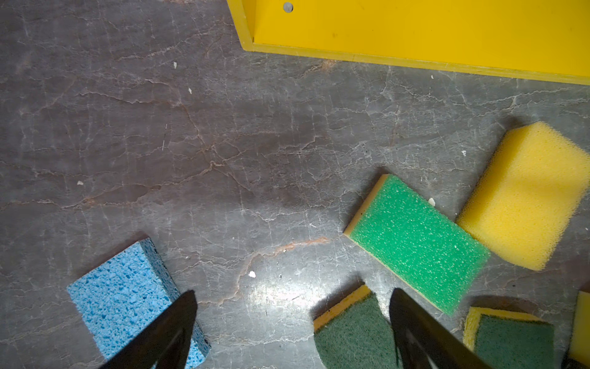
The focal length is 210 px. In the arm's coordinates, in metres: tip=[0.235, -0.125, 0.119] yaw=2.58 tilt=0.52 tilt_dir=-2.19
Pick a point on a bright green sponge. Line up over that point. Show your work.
Bright green sponge: at (398, 227)
Going straight down, the gripper lands at: (289, 243)
Offset right in the image: about 0.099 m
Offset up in the image: about 0.017 m
Image right, in the arm's axes = (cos(yaw), sin(yaw)) = (cos(2.58), sin(2.58)) = (-0.846, 0.533)
Image up, in the arm's axes = (-sin(yaw), cos(yaw)) = (-0.533, -0.846)
Move = offset right * image right + offset up * image up = 0.099 * (-0.846, 0.533) + 0.017 * (-0.533, -0.846) = (-0.093, 0.038) m
Target = tip + move = (0.235, -0.125) + (-0.093, 0.038) = (0.142, -0.087) m
Length of the move = sqrt((-0.093)^2 + 0.038^2) = 0.100 m
Lined up before the move (within 0.02 m)? 0.100 >= 0.02, so no
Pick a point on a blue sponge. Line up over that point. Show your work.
Blue sponge: at (123, 294)
Going straight down, the gripper lands at: (289, 243)
Offset right in the image: about -0.149 m
Offset up in the image: about -0.039 m
Image right, in the arm's axes = (cos(yaw), sin(yaw)) = (cos(2.58), sin(2.58)) = (-0.846, 0.533)
Image up, in the arm's axes = (-sin(yaw), cos(yaw)) = (-0.533, -0.846)
Move = offset right * image right + offset up * image up = -0.149 * (-0.846, 0.533) + (-0.039) * (-0.533, -0.846) = (0.147, -0.046) m
Target = tip + move = (0.235, -0.125) + (0.147, -0.046) = (0.382, -0.171) m
Length of the move = sqrt(0.147^2 + (-0.046)^2) = 0.154 m
Lined up before the move (within 0.02 m)? 0.154 >= 0.02, so no
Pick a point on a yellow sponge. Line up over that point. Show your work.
Yellow sponge: at (531, 187)
Going straight down, the gripper lands at: (289, 243)
Offset right in the image: about 0.219 m
Offset up in the image: about 0.050 m
Image right, in the arm's axes = (cos(yaw), sin(yaw)) = (cos(2.58), sin(2.58)) = (-0.846, 0.533)
Image up, in the arm's axes = (-sin(yaw), cos(yaw)) = (-0.533, -0.846)
Move = offset right * image right + offset up * image up = 0.219 * (-0.846, 0.533) + 0.050 * (-0.533, -0.846) = (-0.212, 0.074) m
Target = tip + move = (0.235, -0.125) + (-0.212, 0.074) = (0.023, -0.051) m
Length of the move = sqrt((-0.212)^2 + 0.074^2) = 0.225 m
Lined up before the move (within 0.02 m)? 0.225 >= 0.02, so no
